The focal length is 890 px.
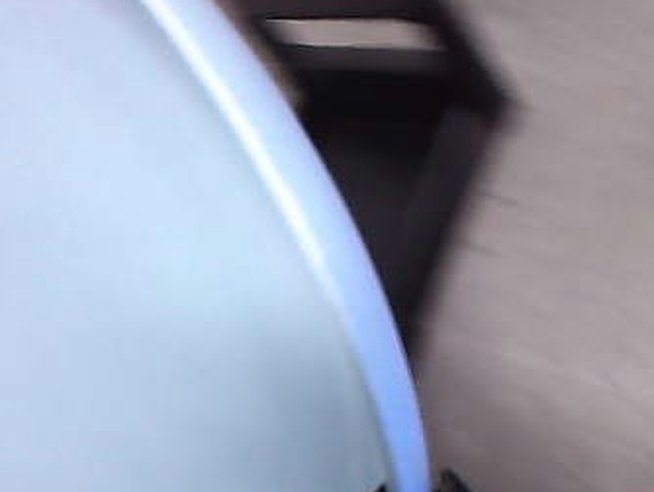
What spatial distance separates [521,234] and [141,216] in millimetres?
241

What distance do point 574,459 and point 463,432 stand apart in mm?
46

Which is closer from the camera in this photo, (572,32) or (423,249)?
(423,249)

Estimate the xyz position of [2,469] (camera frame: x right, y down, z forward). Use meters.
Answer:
(-0.069, 0.048, 0.196)

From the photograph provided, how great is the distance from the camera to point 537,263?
0.349 m

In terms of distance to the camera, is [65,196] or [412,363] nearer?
[65,196]

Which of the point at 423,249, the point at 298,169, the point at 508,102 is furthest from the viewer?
the point at 508,102

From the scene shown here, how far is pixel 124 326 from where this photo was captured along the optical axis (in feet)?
0.513

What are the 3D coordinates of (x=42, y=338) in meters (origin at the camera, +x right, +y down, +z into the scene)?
(-0.053, 0.017, 0.172)

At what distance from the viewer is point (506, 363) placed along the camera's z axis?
336 millimetres

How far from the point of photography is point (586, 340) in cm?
32.2

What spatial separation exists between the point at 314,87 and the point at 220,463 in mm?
304

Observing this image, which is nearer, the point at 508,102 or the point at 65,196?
the point at 65,196

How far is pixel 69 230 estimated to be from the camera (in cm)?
15.6

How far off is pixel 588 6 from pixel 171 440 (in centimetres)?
31.2

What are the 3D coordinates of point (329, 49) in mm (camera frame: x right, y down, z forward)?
(2, -90, 421)

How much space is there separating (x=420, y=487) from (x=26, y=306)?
0.089 meters

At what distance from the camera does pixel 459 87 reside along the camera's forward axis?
1.230 ft

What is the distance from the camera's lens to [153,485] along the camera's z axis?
167mm

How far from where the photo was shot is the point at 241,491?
153mm

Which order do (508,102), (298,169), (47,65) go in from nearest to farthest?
(298,169), (47,65), (508,102)

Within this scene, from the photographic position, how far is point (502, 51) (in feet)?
1.356

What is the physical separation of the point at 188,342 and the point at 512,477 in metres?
0.201
